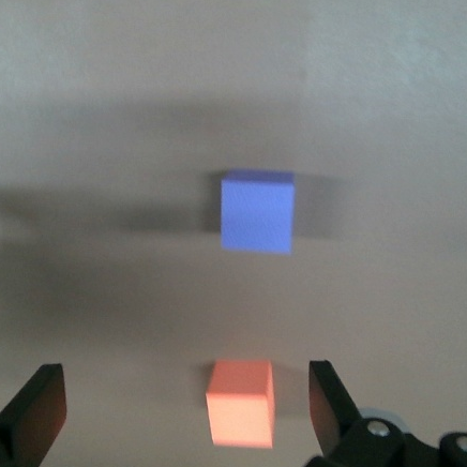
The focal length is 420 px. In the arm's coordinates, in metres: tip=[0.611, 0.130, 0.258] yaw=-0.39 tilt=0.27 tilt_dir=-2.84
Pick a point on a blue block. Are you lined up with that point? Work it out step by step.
Blue block: pixel (258, 198)
Going straight down, the gripper lands at: (247, 224)
Error right in the image ≈ 0.009 m
Error up in the image ≈ 0.022 m
Image right, in the arm's axes = (cos(yaw), sin(yaw)) = (cos(-0.39), sin(-0.39)) = (0.925, -0.380)
Image up, in the arm's axes = (-sin(yaw), cos(yaw)) = (0.380, 0.925)
Move = error right * image right + error up * image up = 0.009 * (0.925, -0.380) + 0.022 * (0.380, 0.925) = (0.017, 0.017) m
New position = tip + move = (0.611, 0.130) + (0.017, 0.017) = (0.628, 0.147) m
Distance to move = sqrt(0.017^2 + 0.017^2) = 0.024 m
Lined up (within 0.02 m)? 0.024 >= 0.02, so no
